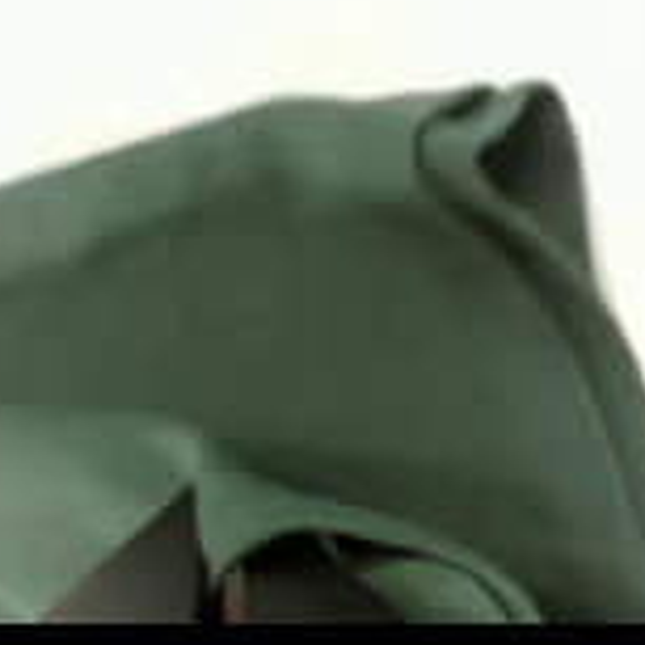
Question: Please report the distance between the lens and the spot at pixel (394, 52). (in cm)
Answer: 19.7 centimeters.

Question: Distance from camera: which is greater, the spot at pixel (267, 73) or the spot at pixel (491, 40)?
Answer: The spot at pixel (267, 73).

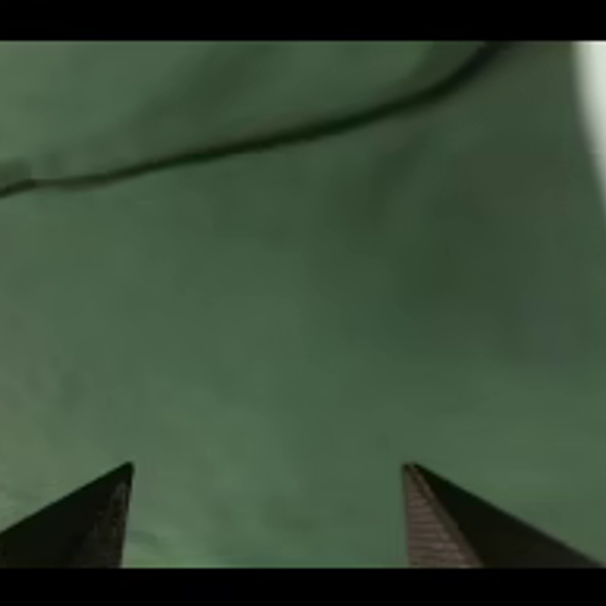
Question: Please report the distance between the lens and the spot at pixel (64, 334). (in cm)
Answer: 31.7 centimeters.

Question: Distance from camera: which is greater, the spot at pixel (510, 64) or the spot at pixel (375, 287)?
Answer: The spot at pixel (375, 287).

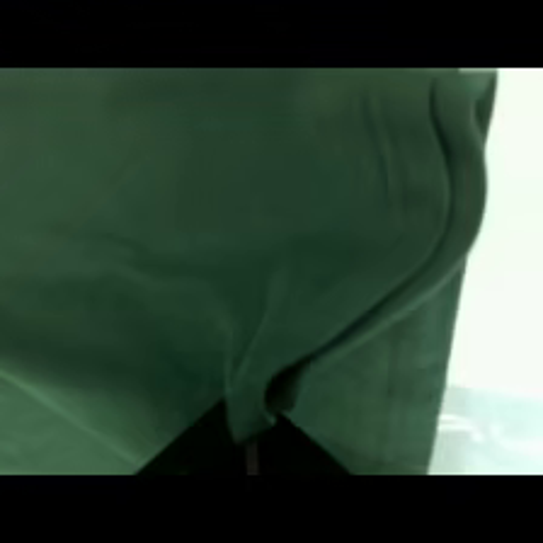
Question: Please report the distance between the lens and the spot at pixel (488, 246). (in cm)
Answer: 18.7 centimeters.

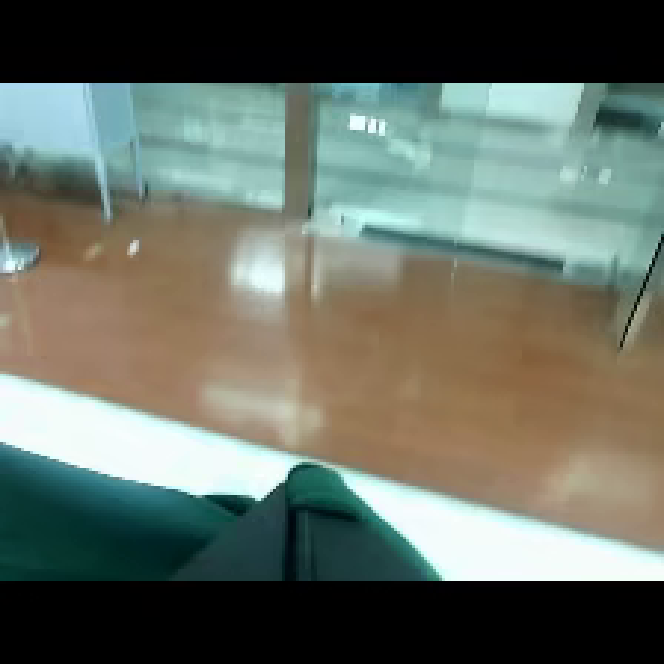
Question: Please report the distance between the lens and the spot at pixel (232, 558). (in cm)
Answer: 14.0 centimeters.

